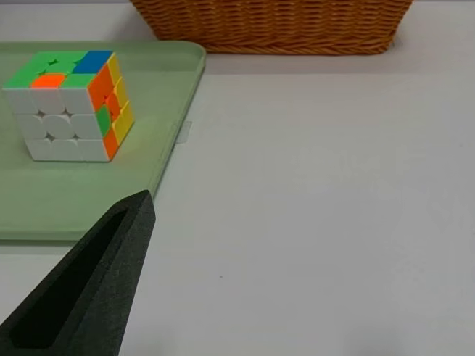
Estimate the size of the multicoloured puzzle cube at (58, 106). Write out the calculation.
Real span ≈ 7.8 cm
Endpoints: (11, 107), (131, 105)
Span in the image = √((131 − 11)² + (107 − 105)²) = 120 px
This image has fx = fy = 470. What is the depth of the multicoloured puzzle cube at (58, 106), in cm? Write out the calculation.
Depth = focal length × real span ÷ span in the image = 470 × 7.8 ÷ 120 = 30.6 cm
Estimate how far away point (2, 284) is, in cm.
24.4
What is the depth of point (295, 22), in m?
0.423
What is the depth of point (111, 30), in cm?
51.1
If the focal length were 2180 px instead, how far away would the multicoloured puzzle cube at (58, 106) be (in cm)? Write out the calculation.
Depth = focal length × real span ÷ span in the image = 2180 × 7.8 ÷ 120 = 141.7 cm
